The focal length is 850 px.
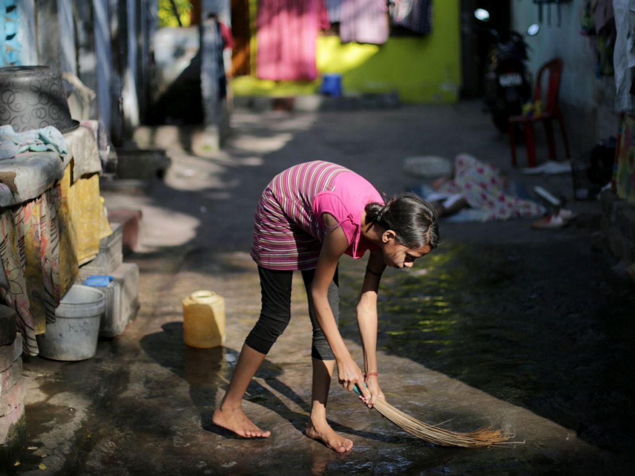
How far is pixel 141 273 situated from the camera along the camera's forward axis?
618 cm

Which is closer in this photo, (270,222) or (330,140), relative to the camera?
(270,222)

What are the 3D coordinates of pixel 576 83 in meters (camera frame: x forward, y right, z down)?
(10.51, 3.22, -1.93)

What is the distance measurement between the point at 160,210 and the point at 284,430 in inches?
192

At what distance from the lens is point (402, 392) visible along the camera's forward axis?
4056mm

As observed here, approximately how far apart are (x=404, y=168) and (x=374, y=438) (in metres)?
6.73

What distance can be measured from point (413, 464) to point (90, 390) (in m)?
1.64

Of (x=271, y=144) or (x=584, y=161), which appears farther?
(x=271, y=144)

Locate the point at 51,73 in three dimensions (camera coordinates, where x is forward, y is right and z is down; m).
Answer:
(4.42, -1.38, -0.85)

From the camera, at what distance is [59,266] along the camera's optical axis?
4317 millimetres

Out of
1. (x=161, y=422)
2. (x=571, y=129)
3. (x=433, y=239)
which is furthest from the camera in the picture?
(x=571, y=129)

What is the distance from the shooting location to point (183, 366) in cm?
449

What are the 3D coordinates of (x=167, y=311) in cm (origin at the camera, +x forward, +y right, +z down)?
(537, -95, 47)

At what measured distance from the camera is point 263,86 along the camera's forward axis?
16568 millimetres

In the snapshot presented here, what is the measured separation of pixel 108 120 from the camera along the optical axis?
9977mm

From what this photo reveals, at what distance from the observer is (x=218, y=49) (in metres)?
11.8

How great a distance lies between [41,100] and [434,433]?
2582mm

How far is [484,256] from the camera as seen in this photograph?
6.53 meters

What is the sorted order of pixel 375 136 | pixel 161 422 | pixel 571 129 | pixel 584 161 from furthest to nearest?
pixel 375 136
pixel 571 129
pixel 584 161
pixel 161 422

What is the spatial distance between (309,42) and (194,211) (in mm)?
8737

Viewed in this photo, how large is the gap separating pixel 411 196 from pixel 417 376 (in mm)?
1502

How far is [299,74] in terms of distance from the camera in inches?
644

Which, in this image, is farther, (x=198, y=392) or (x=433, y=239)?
(x=198, y=392)
